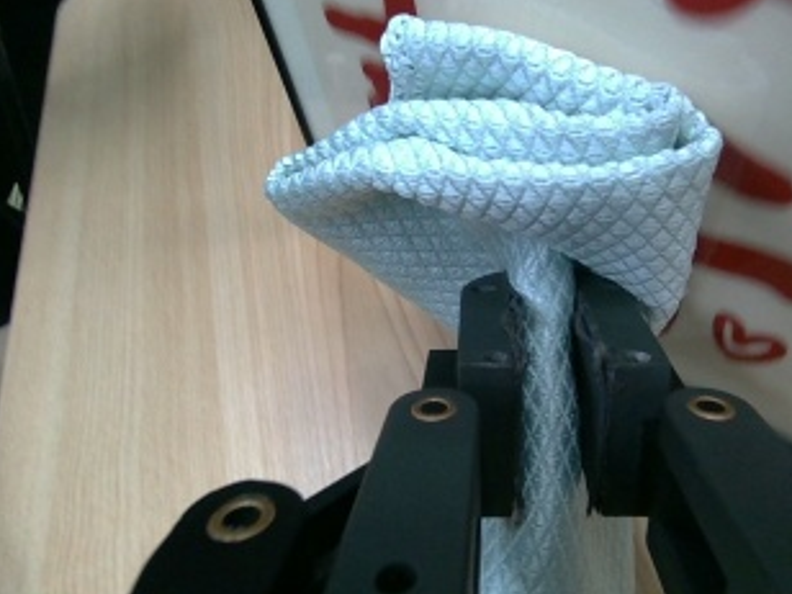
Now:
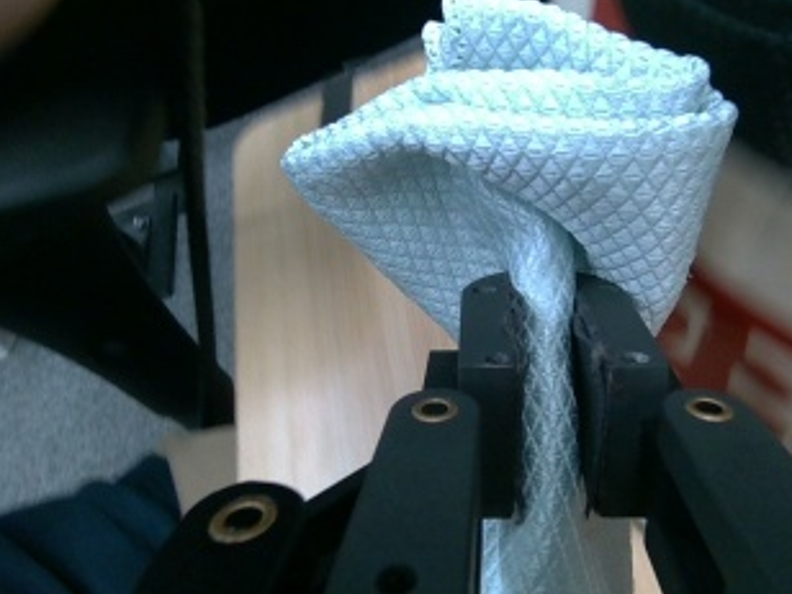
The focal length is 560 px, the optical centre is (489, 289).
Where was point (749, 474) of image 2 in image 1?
on the gripper
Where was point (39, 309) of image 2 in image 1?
out of view
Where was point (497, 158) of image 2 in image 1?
moved
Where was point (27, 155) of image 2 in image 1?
out of view
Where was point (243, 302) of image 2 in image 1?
[45, 150]
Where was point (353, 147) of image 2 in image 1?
moved
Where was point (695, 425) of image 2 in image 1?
on the gripper
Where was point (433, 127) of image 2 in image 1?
moved
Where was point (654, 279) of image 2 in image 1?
moved
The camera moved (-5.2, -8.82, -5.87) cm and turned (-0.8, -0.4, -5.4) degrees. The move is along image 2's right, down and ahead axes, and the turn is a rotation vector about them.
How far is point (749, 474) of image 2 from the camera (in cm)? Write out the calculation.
Same point in image 1: it moves with the camera, so can't triangulate
Estimated depth ≈ 5.8 cm
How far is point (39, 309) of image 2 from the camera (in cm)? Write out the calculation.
Same point in image 1: out of view, so can't triangulate
Estimated depth ≈ 29.4 cm
